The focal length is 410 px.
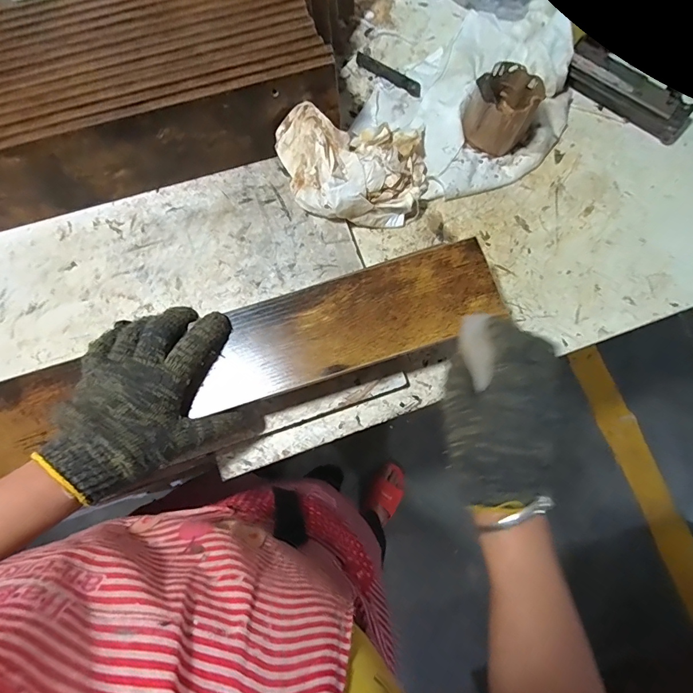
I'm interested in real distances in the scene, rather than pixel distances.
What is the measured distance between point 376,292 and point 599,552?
52.04 inches

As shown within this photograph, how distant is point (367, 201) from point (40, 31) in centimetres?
37.2

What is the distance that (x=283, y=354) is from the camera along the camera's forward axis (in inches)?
14.35

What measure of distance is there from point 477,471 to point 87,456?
288 mm

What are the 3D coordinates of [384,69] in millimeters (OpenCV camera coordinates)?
(48, -351, 519)

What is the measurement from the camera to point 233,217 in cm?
46.3

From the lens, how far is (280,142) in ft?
1.447

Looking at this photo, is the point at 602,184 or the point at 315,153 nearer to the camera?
the point at 315,153

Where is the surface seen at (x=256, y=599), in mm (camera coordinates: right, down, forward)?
(-48, 135, 217)

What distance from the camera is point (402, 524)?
4.091 ft

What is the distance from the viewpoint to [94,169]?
1.408 feet

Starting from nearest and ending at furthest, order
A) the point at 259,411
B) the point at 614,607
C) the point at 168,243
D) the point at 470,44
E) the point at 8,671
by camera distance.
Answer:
the point at 8,671 → the point at 259,411 → the point at 168,243 → the point at 470,44 → the point at 614,607

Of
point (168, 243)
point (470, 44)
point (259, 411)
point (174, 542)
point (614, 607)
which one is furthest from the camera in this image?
point (614, 607)

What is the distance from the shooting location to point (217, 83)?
0.404 meters

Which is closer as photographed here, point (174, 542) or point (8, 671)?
point (8, 671)

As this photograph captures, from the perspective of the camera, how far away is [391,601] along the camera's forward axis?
1.171 meters

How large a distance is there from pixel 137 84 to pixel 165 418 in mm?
332

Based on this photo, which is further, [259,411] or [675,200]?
[675,200]

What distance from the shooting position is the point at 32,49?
41.2 cm

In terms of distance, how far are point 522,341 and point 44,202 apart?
1.679ft

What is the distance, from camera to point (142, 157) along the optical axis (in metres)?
0.435

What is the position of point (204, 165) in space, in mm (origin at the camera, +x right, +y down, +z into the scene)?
(-162, -206, 467)

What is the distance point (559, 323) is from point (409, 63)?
37.7 centimetres
